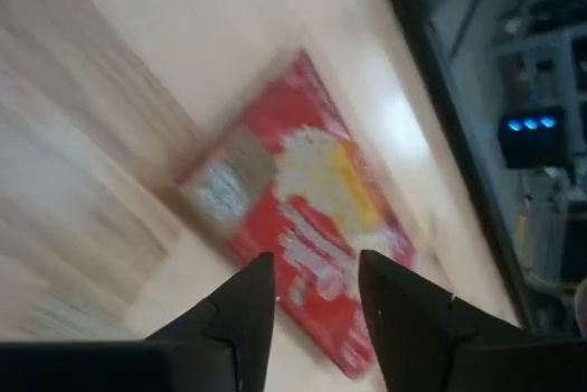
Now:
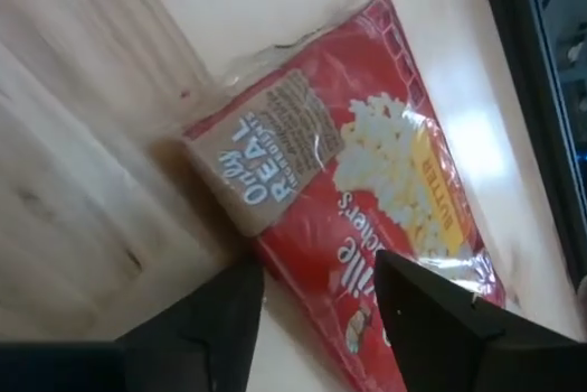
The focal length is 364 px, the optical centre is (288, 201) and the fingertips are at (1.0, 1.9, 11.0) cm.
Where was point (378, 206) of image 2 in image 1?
[308, 205]
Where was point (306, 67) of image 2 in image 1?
[250, 123]
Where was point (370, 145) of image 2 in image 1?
[298, 165]
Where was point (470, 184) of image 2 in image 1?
[385, 173]
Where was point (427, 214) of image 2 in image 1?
[347, 204]
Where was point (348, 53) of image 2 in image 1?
[277, 105]
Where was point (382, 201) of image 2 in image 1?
[311, 200]
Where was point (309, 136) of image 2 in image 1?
[254, 168]
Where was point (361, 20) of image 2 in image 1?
[284, 79]
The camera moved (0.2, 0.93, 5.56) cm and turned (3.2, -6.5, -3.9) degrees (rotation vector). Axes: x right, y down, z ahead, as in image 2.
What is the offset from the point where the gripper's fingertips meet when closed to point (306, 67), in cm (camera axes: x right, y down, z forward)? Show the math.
Same point in image 1: (250, 123)
Lens distortion: small
Corrected for the turn = (250, 123) rotated by (-3.2, 6.5, 3.9) degrees = (296, 143)
Parallax in y = 143 - 67 = 76 px
Pixels from centre = 143 - 201 = -58 px
Depth = (focal length * move down - pixels from centre * move ahead) / parallax = (364 * 0.93 - (-58) * 5.56) / 76 = (338.52 - (-322.48)) / 76 = 661 / 76 = 8.7 cm
Right of the camera = (x - centre x) * depth / focal length = (306 - 288) * 8.7 / 364 = 0.4 cm
Down from the camera = (y - centre y) * depth / focal length = (67 - 201) * 8.7 / 364 = -3.2 cm
Offset = (right, down, depth) - fingertips = (0.4, -3.2, 8.7) - (1.0, 1.9, 11.0) = (-0.6, -5.1, -2.3) cm
Would the fingertips close on that exact spot? no
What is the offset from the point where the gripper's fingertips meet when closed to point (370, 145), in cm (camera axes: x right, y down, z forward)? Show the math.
Same point in image 1: (298, 165)
Lens distortion: small
Corrected for the turn = (298, 165) rotated by (-3.2, 6.5, 3.9) degrees = (341, 187)
Parallax in y = 187 - 145 = 42 px
Pixels from centre = 187 - 201 = -14 px
Depth = (focal length * move down - pixels from centre * move ahead) / parallax = (364 * 0.93 - (-14) * 5.56) / 42 = (338.52 - (-77.84)) / 42 = 416.36 / 42 = 9.9 cm
Right of the camera = (x - centre x) * depth / focal length = (370 - 288) * 9.9 / 364 = 2.2 cm
Down from the camera = (y - centre y) * depth / focal length = (145 - 201) * 9.9 / 364 = -1.5 cm
Offset = (right, down, depth) - fingertips = (2.2, -1.5, 9.9) - (1.0, 1.9, 11.0) = (1.2, -3.4, -1.1) cm
Would the fingertips close on that exact spot? no
